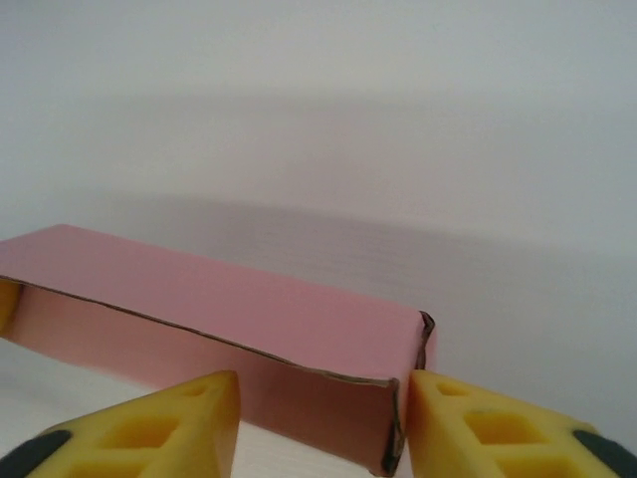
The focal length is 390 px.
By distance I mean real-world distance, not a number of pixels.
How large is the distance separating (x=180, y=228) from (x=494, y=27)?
0.863 feet

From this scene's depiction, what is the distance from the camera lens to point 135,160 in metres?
0.30

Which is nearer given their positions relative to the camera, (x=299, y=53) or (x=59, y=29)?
(x=299, y=53)

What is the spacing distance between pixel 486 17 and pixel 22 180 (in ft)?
1.30

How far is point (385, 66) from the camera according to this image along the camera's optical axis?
0.28m

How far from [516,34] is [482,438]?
0.29 meters

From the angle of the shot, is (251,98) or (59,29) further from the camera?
(59,29)

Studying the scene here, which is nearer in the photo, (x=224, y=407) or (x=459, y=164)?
(x=224, y=407)

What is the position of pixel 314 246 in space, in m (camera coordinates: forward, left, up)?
(0.232, 0.004, -0.005)

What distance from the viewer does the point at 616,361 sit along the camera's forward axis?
0.17 m

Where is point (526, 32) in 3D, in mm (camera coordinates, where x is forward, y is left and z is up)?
(267, -143, 143)

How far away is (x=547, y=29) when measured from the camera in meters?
0.26

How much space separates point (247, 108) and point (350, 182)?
0.11 meters

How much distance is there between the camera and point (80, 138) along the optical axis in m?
0.34

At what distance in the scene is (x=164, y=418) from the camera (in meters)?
0.07

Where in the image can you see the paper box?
[219, 299]

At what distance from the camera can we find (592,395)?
16.7 centimetres

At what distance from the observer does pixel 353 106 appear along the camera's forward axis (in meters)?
0.28
